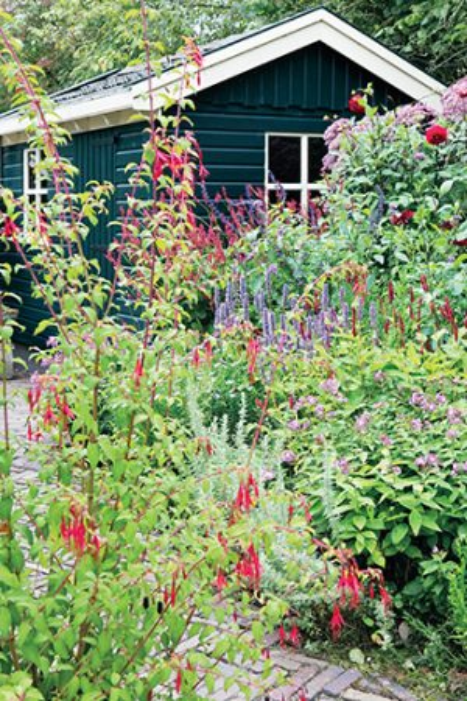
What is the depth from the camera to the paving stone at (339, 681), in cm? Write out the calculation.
Edge pixels: (326, 694), (358, 671)
Real size across the line of sight ≈ 13.5 cm
Size in the image = √((358 − 326)² + (694 − 671)²) = 39 px
Focal length ≈ 1000 px
Depth = focal length × real size / size in the image = 1000 × 13.5 / 39 = 346.2 cm
